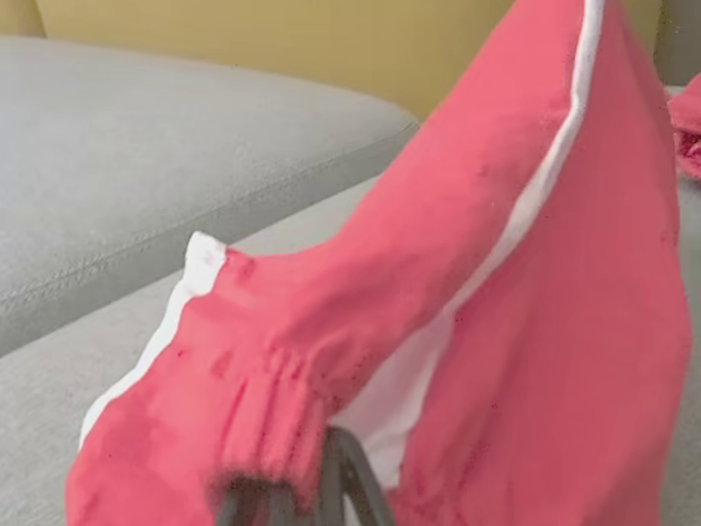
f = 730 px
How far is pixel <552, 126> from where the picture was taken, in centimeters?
around 17.7 cm
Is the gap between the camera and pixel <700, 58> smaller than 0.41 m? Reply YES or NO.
NO
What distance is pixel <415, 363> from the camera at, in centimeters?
around 13.5 cm
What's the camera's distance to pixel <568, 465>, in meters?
around 0.145 m
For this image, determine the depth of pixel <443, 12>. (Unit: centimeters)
around 77.9 cm
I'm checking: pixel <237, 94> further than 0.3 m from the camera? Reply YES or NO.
YES
